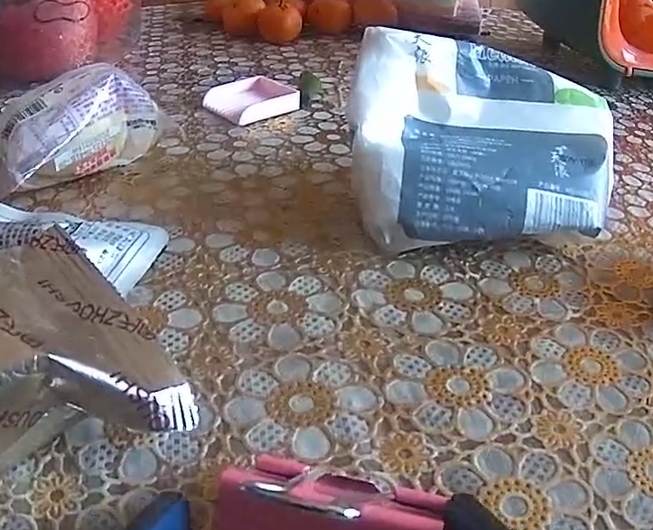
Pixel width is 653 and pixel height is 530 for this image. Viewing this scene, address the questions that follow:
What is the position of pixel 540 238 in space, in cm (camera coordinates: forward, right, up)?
(27.8, 9.1, 1.3)

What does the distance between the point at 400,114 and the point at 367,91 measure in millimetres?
16

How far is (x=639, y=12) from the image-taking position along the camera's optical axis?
0.414 meters

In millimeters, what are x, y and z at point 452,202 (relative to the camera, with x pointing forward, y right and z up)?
(250, 47, 24)

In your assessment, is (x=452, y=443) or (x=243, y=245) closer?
(x=452, y=443)

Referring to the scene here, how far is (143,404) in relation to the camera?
168mm

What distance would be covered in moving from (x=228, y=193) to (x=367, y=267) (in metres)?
0.083

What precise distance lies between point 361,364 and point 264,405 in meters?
0.035

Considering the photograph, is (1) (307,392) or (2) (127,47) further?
(2) (127,47)

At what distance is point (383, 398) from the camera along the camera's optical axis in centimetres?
20.0

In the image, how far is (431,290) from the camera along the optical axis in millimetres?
245

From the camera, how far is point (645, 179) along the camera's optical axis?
0.333 m

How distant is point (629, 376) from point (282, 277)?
0.422ft

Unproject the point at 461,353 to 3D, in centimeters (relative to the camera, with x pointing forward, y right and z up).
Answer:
(21.7, 4.5, -2.9)

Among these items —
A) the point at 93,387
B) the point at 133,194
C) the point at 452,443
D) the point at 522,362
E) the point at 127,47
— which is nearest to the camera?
the point at 93,387

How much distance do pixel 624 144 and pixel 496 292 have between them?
0.626ft

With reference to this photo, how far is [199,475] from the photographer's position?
6.85 inches

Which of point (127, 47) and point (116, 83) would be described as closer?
point (116, 83)

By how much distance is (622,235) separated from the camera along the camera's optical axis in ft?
0.930

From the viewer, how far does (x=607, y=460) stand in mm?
179

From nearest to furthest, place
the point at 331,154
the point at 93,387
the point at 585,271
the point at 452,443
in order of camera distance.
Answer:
the point at 93,387, the point at 452,443, the point at 585,271, the point at 331,154

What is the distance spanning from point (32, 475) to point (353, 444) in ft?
0.304

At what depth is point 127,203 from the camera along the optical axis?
0.966ft
